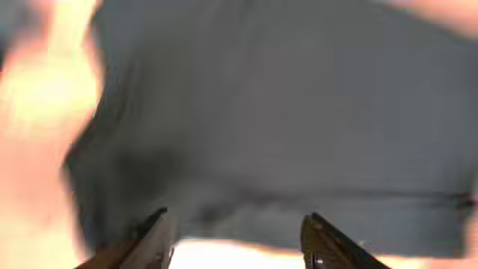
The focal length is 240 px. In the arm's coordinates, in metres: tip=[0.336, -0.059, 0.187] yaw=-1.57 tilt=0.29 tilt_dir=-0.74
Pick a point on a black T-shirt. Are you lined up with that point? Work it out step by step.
Black T-shirt: at (287, 108)
Spot straight below the gripper: (206, 123)
Offset right in the image ≈ 0.100 m
Offset up in the image ≈ 0.016 m
Image right, in the arm's axes = (cos(yaw), sin(yaw)) = (cos(-1.57), sin(-1.57)) = (0.001, -1.000)
Image up, in the arm's axes = (-sin(yaw), cos(yaw)) = (1.000, 0.001)
Move = offset right · image right + offset up · image up = 0.100 · (0.001, -1.000) + 0.016 · (1.000, 0.001) = (0.016, -0.100) m
Target = tip + move = (0.336, -0.059) + (0.016, -0.100) = (0.352, -0.159) m
Length of the move = √(0.016² + (-0.100)²) = 0.101 m
Lined up (within 0.02 m)? 0.101 ≥ 0.02, so no
